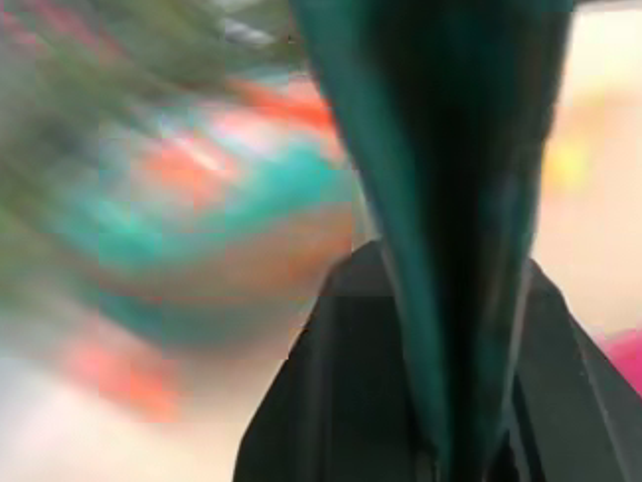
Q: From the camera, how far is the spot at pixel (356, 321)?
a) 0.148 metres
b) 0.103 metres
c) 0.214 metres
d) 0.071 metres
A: d
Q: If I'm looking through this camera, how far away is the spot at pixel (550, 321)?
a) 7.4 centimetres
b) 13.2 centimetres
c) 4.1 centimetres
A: a
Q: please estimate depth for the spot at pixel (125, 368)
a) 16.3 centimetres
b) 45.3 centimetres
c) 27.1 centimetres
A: b
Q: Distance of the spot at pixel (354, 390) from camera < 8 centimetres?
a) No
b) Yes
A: b
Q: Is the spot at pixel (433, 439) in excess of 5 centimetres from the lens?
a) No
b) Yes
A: b
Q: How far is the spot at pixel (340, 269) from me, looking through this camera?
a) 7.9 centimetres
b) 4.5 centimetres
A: a
